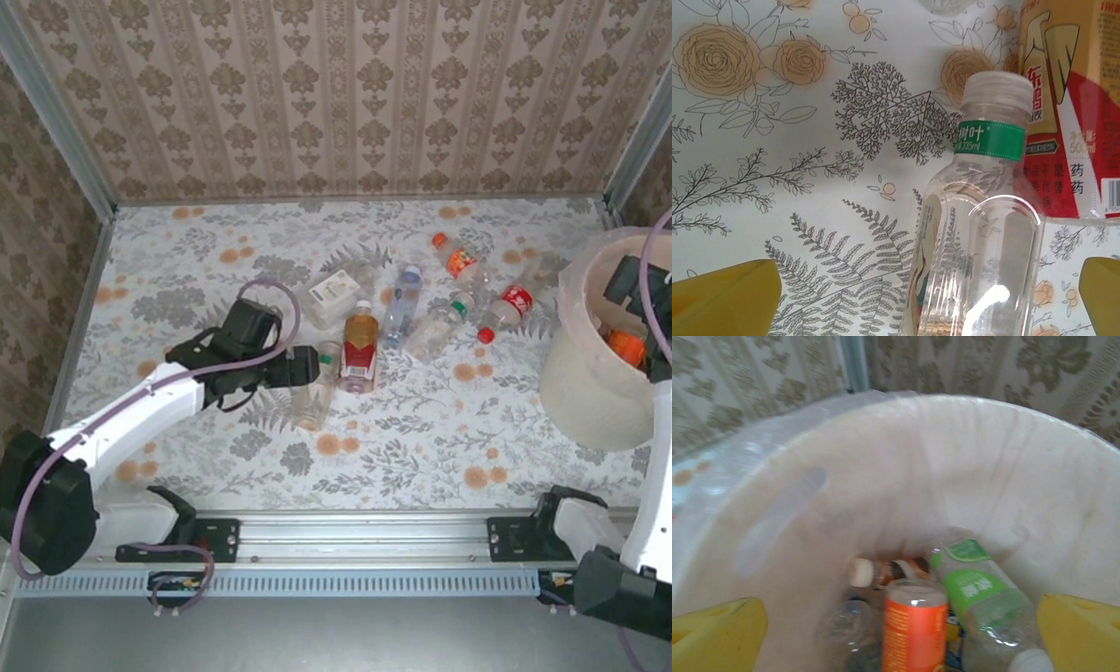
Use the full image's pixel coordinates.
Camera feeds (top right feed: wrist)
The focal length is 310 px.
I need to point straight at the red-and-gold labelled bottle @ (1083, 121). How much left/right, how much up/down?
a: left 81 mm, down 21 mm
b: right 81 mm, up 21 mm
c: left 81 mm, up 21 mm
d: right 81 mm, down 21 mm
b: right 81 mm, up 21 mm
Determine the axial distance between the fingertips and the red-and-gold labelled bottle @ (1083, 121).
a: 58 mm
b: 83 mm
b: 83 mm
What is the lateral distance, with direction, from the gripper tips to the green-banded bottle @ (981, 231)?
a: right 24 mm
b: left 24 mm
a: right 24 mm
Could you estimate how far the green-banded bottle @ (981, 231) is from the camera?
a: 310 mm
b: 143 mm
b: 143 mm
